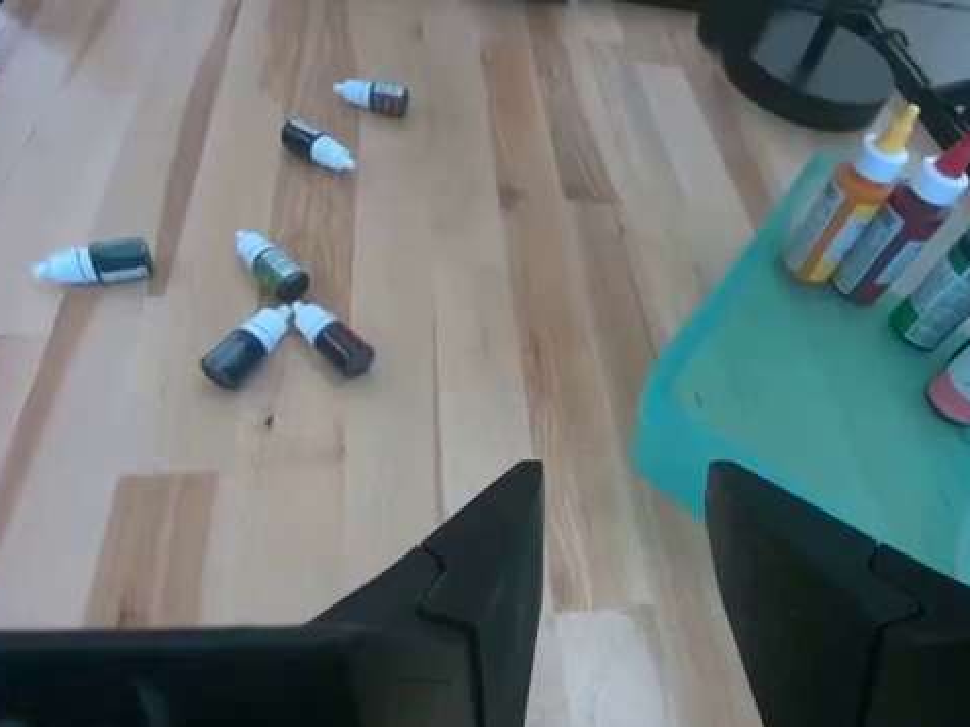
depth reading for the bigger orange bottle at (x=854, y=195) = 37.8 centimetres
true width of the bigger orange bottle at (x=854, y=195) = 3.2 centimetres
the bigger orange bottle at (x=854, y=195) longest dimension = 11.5 centimetres
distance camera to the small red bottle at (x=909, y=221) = 37.8 centimetres
